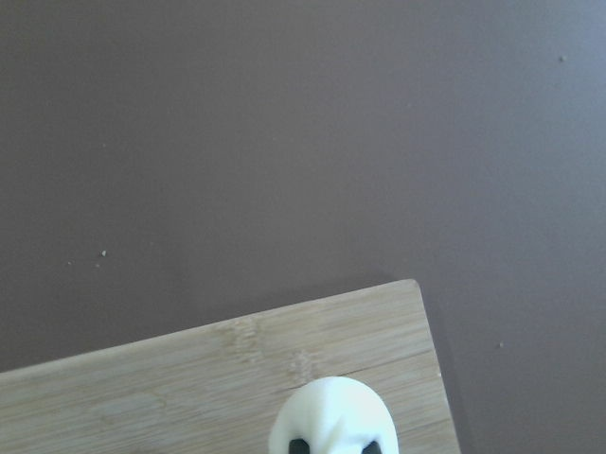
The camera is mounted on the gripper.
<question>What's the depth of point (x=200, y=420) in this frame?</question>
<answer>19.1 cm</answer>
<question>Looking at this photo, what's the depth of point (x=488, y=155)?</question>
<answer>25.1 cm</answer>
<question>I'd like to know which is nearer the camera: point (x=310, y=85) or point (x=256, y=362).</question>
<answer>Point (x=256, y=362)</answer>
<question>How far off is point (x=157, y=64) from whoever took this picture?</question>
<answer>22.5 cm</answer>
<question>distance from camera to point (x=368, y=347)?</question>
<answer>20.7 cm</answer>
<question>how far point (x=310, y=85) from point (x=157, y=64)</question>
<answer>8.0 cm</answer>
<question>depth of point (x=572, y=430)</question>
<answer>23.2 cm</answer>
